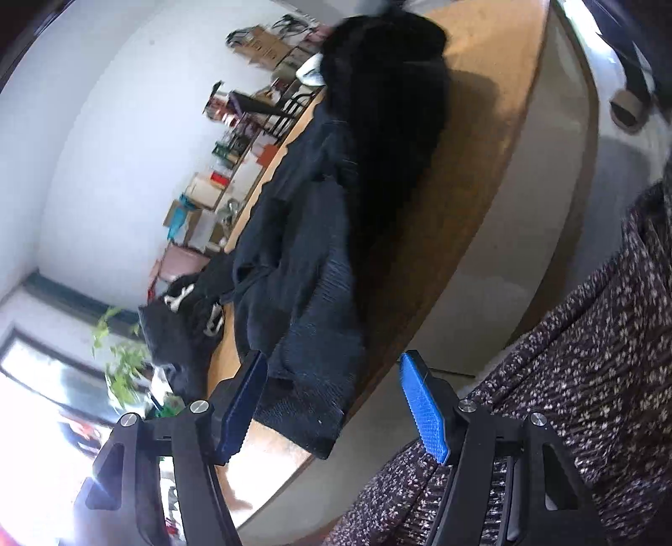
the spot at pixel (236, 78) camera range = 2.01 metres.
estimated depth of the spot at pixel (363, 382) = 0.15 metres.
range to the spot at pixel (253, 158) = 2.12 metres.
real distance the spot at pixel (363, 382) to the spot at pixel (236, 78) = 3.18 metres.
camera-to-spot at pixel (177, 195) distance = 2.29 metres.
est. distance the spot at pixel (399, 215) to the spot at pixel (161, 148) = 2.98 metres.
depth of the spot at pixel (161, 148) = 2.01 metres.
